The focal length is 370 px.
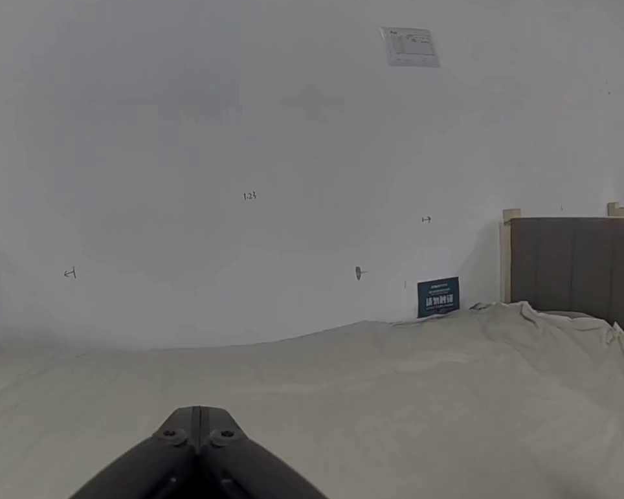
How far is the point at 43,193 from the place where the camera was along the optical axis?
1011 mm

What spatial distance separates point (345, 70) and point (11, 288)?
56.76 inches

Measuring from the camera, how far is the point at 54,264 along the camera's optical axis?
1.03m

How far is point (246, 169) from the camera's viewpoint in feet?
3.78

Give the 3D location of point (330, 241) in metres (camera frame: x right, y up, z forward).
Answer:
(0.062, 0.028, 1.223)

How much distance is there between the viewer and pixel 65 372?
79.6 cm

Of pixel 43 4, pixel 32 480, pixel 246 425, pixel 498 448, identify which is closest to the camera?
pixel 32 480

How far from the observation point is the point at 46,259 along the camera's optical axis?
102.6 centimetres

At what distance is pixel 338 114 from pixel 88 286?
40.90 inches

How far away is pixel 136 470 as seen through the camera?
2.68 inches

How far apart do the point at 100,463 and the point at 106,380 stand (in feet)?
1.25

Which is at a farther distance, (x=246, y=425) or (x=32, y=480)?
(x=246, y=425)

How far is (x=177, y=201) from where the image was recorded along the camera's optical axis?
43.83 inches

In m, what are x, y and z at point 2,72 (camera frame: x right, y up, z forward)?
(-1.122, 0.713, 0.931)

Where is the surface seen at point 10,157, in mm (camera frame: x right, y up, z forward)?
(-1057, 349, 971)

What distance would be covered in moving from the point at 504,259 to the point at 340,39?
989 millimetres

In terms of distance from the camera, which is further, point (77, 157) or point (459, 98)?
point (459, 98)

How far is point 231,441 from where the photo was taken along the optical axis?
8.6 cm

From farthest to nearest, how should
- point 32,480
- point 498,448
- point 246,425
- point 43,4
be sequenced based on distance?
point 43,4 > point 246,425 > point 498,448 > point 32,480

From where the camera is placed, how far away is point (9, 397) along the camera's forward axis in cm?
59.8

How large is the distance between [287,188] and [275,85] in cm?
35.5

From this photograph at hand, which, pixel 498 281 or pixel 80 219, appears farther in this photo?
pixel 498 281

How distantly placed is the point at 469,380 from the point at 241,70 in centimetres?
111.0
